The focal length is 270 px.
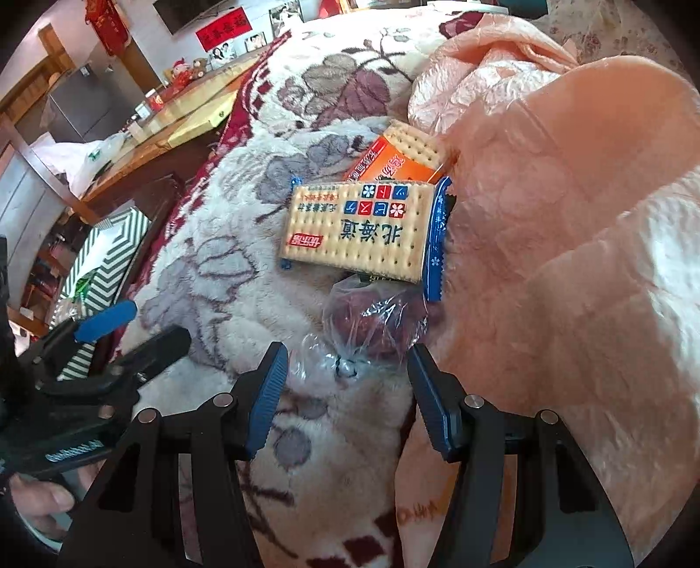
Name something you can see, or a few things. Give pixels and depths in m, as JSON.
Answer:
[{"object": "orange packet", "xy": [402, 162], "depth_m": 0.176}, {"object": "flowered blanket", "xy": [227, 280], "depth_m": 0.207}, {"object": "peach cloth", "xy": [546, 219], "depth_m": 0.098}, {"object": "cracker packet", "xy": [362, 232], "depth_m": 0.155}]

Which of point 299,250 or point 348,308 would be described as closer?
point 348,308

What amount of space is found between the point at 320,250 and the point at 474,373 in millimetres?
119

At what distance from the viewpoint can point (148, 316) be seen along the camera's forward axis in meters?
0.203

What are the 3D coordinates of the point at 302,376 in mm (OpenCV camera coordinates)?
(-25, 52, 148)

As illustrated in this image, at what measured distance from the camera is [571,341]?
0.072 m

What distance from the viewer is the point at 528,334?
0.323 feet

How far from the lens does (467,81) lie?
0.162 meters

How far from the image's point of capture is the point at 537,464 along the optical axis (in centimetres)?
4.7

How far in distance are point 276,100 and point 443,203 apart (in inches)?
14.02

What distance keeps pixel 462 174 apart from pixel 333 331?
0.126 m

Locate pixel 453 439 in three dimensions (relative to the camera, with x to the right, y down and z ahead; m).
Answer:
(0.030, 0.043, 0.063)

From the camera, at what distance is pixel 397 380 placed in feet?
0.486

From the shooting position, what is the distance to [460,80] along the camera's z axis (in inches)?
8.28

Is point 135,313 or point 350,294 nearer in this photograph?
point 350,294

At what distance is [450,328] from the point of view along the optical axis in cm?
14.5

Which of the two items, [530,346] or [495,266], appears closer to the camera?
[530,346]

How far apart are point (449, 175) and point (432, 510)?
0.211 metres
